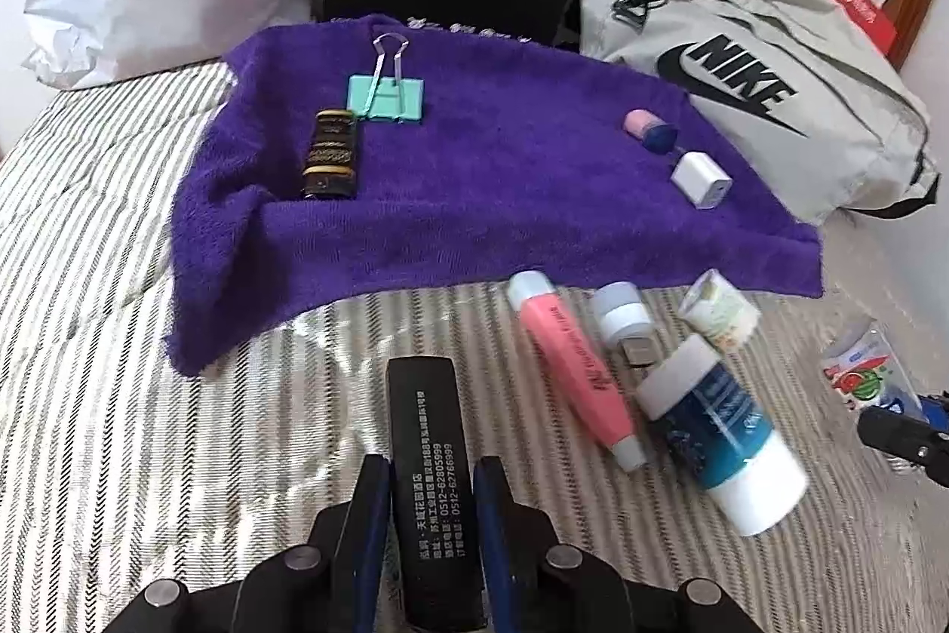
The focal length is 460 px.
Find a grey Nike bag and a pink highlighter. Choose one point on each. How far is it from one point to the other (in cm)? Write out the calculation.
Grey Nike bag: pixel (762, 93), depth: about 26.4 cm
Pink highlighter: pixel (577, 368), depth: about 16.1 cm
Offset across the image: about 31.2 cm
Depth offset = 26.4 - 16.1 = 10.3 cm
Distance = sqrt(offset across the image^2 + depth offset^2) = sqrt(31.2^2 + 10.3^2) = 32.9 cm
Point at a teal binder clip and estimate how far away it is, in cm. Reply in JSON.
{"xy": [388, 93], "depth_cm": 23.3}
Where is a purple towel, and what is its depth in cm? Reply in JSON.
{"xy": [498, 191], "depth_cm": 22.0}
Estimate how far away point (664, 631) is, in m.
0.062
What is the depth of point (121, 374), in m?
0.139
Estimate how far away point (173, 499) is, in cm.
12.2
